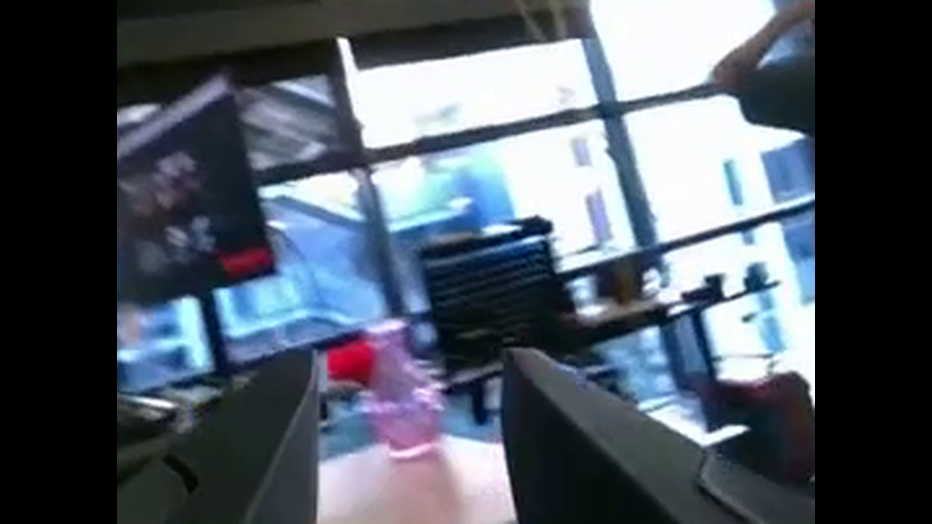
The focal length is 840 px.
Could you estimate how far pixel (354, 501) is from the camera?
Around 2.0 feet
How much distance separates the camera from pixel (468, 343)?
Around 8.6 feet
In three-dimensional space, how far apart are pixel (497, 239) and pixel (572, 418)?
Around 8.6 feet
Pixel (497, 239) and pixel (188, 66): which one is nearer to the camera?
Pixel (497, 239)
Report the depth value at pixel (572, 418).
Around 0.3 feet
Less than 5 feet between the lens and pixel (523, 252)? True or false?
False
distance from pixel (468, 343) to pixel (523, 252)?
Around 1.1 feet
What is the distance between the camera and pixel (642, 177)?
Around 14.3 feet
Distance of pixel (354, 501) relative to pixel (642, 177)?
Around 12.8 feet
